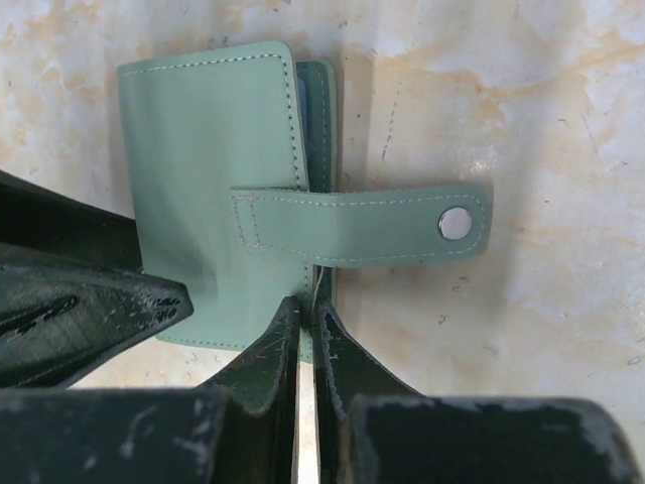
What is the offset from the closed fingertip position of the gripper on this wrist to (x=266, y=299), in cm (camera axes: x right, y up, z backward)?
(-1.5, 0.1, -0.2)

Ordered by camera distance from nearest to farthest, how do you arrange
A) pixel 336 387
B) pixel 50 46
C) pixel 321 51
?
pixel 336 387
pixel 321 51
pixel 50 46

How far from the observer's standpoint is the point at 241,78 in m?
0.126

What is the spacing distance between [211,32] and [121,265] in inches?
3.84

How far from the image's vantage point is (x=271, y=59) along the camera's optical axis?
0.122 metres

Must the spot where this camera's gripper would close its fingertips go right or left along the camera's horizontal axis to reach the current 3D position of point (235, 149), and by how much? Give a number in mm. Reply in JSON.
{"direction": "left", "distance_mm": 23}

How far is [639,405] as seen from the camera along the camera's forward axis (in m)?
0.119

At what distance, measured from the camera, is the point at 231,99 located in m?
0.129

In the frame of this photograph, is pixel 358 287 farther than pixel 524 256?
Yes

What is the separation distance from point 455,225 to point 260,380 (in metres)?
0.071

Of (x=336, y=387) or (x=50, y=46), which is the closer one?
(x=336, y=387)

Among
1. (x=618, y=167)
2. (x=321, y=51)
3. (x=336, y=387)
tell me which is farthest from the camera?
(x=321, y=51)

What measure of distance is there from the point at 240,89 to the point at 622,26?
9.9cm

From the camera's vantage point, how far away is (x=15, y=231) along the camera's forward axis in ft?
0.515

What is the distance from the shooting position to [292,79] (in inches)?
4.78

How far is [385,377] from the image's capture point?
0.262 ft

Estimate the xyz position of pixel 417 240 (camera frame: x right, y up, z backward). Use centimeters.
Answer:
(2.7, 0.0, -12.3)

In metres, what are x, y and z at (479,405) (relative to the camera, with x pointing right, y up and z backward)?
(0.012, -0.012, -0.033)

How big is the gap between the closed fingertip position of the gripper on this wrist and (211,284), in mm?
37

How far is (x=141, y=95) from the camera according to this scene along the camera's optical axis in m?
0.140

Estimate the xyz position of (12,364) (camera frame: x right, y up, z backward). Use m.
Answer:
(-0.089, -0.035, -0.124)

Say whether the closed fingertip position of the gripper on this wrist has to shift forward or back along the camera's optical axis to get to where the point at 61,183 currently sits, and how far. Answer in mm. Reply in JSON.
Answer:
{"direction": "forward", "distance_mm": 71}

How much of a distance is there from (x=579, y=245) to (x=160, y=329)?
13.1 cm

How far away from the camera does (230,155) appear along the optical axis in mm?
136

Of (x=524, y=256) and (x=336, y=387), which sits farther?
(x=524, y=256)

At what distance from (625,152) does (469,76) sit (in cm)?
4.4

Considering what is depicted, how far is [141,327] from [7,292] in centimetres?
3.9
